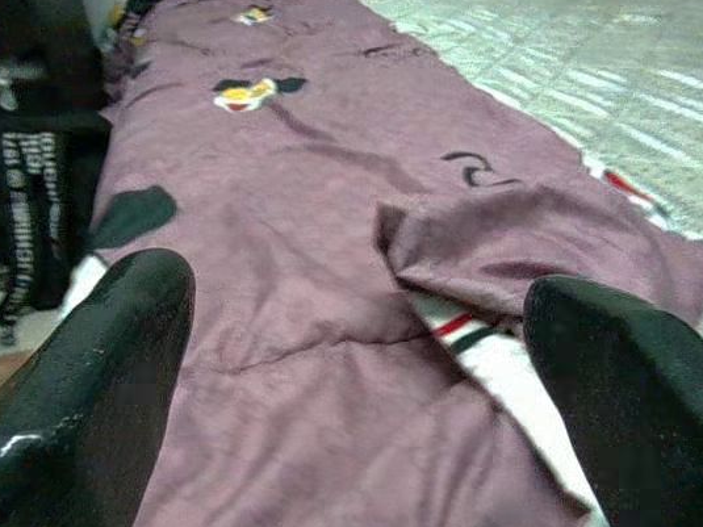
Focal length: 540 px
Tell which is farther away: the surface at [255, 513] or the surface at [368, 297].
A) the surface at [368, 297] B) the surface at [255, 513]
A) the surface at [368, 297]
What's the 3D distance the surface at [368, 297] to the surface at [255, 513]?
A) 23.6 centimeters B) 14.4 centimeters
B) 14.4 centimeters
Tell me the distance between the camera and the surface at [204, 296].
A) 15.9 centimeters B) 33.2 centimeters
B) 33.2 centimeters
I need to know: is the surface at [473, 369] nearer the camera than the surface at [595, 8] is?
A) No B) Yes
B) Yes
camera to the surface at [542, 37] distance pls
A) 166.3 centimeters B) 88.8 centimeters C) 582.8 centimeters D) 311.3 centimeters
B) 88.8 centimeters
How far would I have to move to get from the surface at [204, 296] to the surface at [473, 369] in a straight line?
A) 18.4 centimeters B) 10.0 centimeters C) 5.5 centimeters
A) 18.4 centimeters
